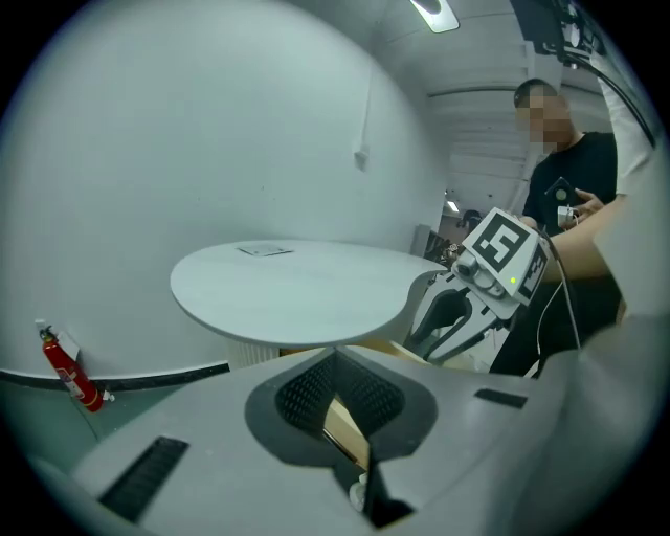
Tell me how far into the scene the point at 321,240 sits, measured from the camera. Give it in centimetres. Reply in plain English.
Depth: 87.4 centimeters.
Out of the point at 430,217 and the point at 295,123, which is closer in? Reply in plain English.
That's the point at 295,123.
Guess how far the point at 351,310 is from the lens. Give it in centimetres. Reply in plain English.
Estimated at 21.7 centimeters.
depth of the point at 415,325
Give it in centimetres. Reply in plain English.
The depth is 20.6 centimeters.
